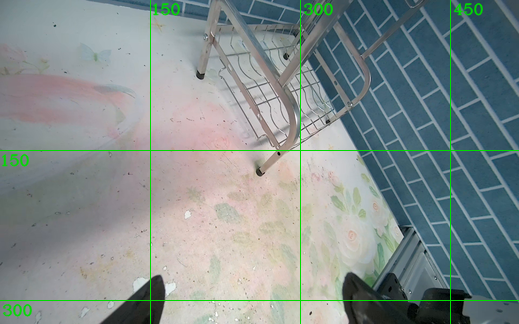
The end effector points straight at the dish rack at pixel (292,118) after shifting fifty-three millimetres to the right and thirty-nine millimetres up.
